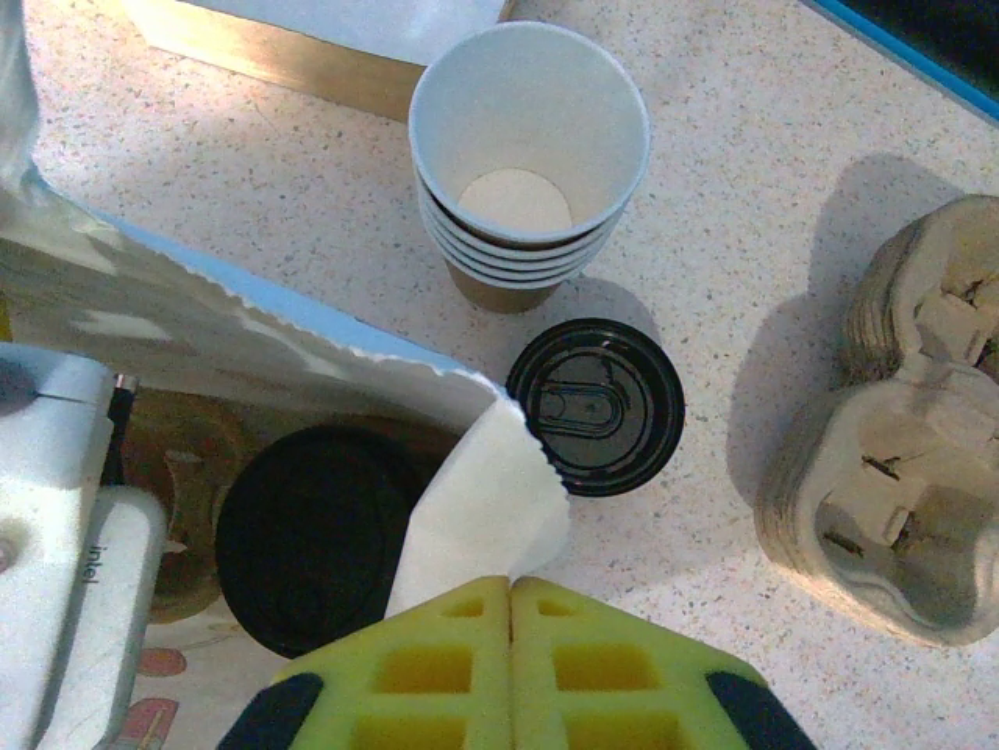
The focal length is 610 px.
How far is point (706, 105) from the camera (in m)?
0.390
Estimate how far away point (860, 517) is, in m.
0.306
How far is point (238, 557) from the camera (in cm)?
21.9
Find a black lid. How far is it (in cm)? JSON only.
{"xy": [598, 389], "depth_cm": 32.2}
